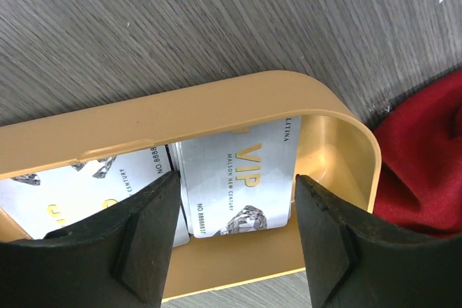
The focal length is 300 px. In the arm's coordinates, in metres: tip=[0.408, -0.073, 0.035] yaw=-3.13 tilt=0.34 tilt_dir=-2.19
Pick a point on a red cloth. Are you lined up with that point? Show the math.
Red cloth: at (456, 136)
Going straight down, the gripper lands at: (236, 178)
Error right in the picture ~ 0.111 m
Error up in the picture ~ 0.017 m
Picture right, in the arm's axes = (cos(yaw), sin(yaw)) = (cos(-3.13), sin(-3.13)) = (-1.000, -0.012)
Picture up, in the arm's axes = (-sin(yaw), cos(yaw)) = (0.012, -1.000)
Move = error right * picture right + error up * picture up = 0.111 * (-1.000, -0.012) + 0.017 * (0.012, -1.000) = (-0.111, -0.018) m
New position = tip + move = (0.408, -0.073) + (-0.111, -0.018) = (0.297, -0.091) m
Length of the move = sqrt((-0.111)**2 + (-0.018)**2) = 0.112 m
Lined up (within 0.02 m)? 0.112 >= 0.02, so no
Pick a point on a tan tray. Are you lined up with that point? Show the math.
Tan tray: at (59, 140)
Going straight down, the gripper lands at: (236, 178)
Error right in the picture ~ -0.067 m
Error up in the picture ~ 0.038 m
Picture right, in the arm's axes = (cos(yaw), sin(yaw)) = (cos(-3.13), sin(-3.13)) = (-1.000, -0.012)
Picture up, in the arm's axes = (-sin(yaw), cos(yaw)) = (0.012, -1.000)
Move = error right * picture right + error up * picture up = -0.067 * (-1.000, -0.012) + 0.038 * (0.012, -1.000) = (0.067, -0.037) m
New position = tip + move = (0.408, -0.073) + (0.067, -0.037) = (0.475, -0.110) m
Length of the move = sqrt(0.067**2 + (-0.037)**2) = 0.077 m
Lined up (within 0.02 m)? 0.077 >= 0.02, so no
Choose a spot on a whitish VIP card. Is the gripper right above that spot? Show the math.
Whitish VIP card: at (238, 163)
Going straight down, the gripper lands at: (236, 178)
Error right in the picture ~ 0.001 m
Error up in the picture ~ 0.012 m
Picture right, in the arm's axes = (cos(yaw), sin(yaw)) = (cos(-3.13), sin(-3.13)) = (-1.000, -0.012)
Picture up, in the arm's axes = (-sin(yaw), cos(yaw)) = (0.012, -1.000)
Move = error right * picture right + error up * picture up = 0.001 * (-1.000, -0.012) + 0.012 * (0.012, -1.000) = (-0.001, -0.012) m
New position = tip + move = (0.408, -0.073) + (-0.001, -0.012) = (0.407, -0.085) m
Length of the move = sqrt((-0.001)**2 + (-0.012)**2) = 0.012 m
Lined up (within 0.02 m)? 0.012 < 0.02, so yes
